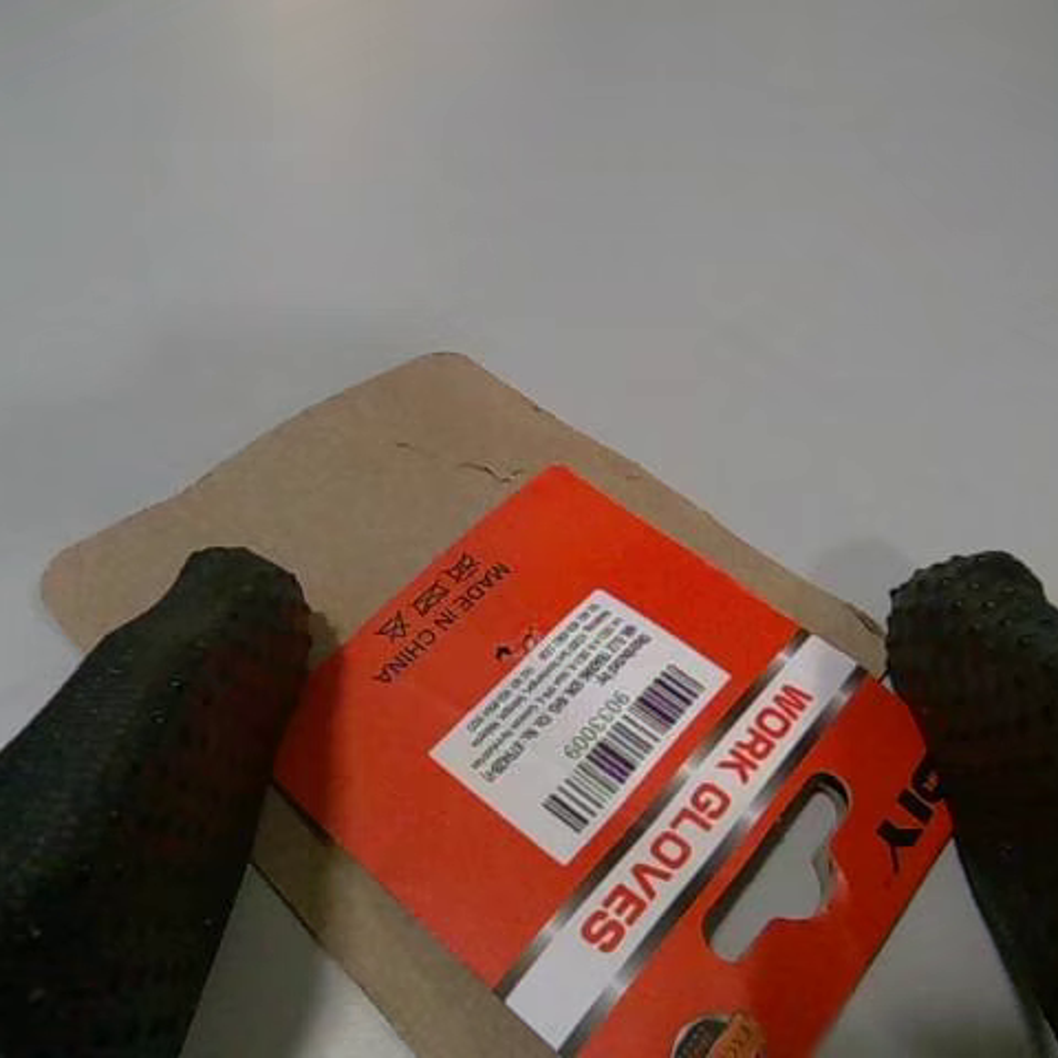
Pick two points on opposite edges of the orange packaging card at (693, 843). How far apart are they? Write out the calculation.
True span: about 6.6 cm
Endpoints: (419, 579), (848, 992)
Span in the image = sqrt((848 - 419)^2 + (992 - 579)^2) = 595 px
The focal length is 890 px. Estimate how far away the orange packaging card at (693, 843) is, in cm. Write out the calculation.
Distance = focal length * true span / span in the image = 890 * 6.6 / 595 = 9.9 cm
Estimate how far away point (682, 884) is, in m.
0.092
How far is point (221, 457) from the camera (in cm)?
13.2
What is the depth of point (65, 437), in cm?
13.1
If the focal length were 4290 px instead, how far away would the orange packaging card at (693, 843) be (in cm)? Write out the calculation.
Distance = focal length * true span / span in the image = 4290 * 6.6 / 595 = 47.6 cm
